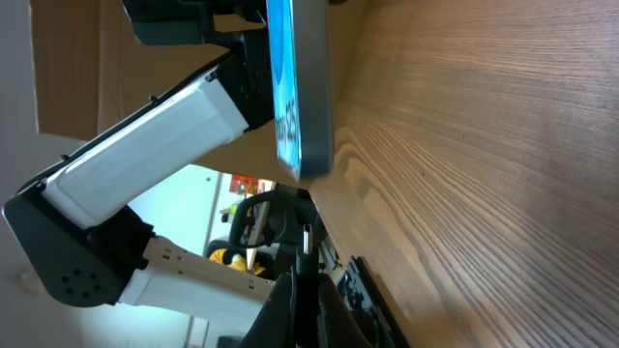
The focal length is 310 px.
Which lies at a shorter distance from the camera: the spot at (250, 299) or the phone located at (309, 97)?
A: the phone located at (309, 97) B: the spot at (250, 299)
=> A: the phone located at (309, 97)
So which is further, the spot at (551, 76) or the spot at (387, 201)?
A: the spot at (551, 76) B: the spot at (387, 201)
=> B: the spot at (387, 201)
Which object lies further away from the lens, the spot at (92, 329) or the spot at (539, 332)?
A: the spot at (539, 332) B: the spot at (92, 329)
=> B: the spot at (92, 329)
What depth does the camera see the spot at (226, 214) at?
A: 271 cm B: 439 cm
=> A: 271 cm
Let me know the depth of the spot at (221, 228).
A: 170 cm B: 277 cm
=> B: 277 cm
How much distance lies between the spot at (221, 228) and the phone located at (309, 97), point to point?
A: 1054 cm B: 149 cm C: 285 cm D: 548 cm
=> C: 285 cm
